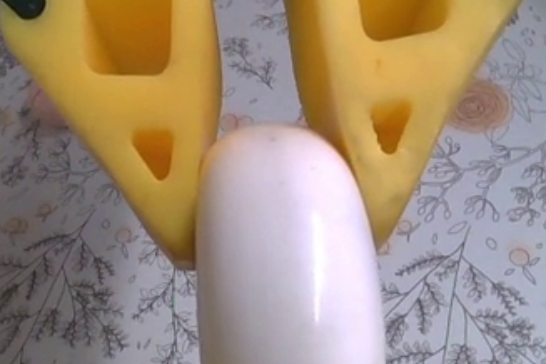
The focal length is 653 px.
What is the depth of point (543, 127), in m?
0.348
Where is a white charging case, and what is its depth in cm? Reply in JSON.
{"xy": [293, 326], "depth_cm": 6.3}
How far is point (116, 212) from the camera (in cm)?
37.2
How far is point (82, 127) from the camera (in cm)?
7.8
